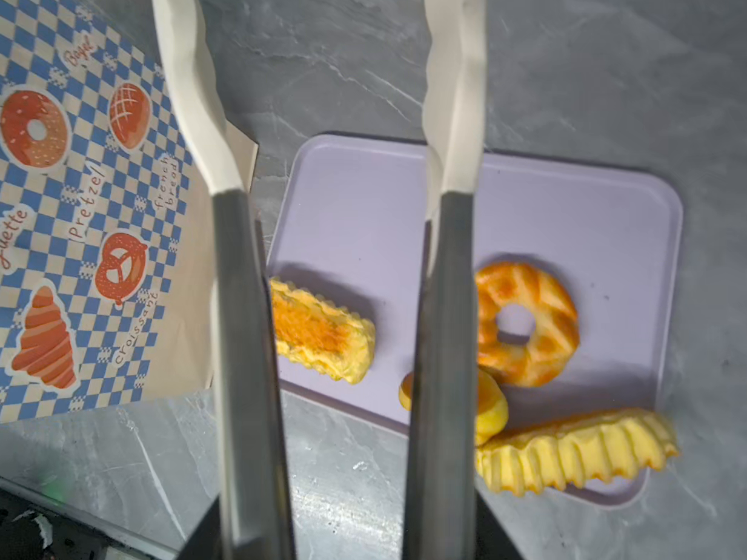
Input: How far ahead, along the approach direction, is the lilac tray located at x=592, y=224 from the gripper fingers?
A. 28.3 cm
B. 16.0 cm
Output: A
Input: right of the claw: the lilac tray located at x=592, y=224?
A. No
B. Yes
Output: B
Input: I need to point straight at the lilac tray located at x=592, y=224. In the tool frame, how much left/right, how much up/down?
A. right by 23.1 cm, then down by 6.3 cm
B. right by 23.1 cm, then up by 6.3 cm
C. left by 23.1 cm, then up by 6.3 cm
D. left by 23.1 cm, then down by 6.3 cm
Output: A
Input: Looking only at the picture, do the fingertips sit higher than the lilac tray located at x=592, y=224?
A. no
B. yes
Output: A
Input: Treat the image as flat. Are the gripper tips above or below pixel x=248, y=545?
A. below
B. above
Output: B
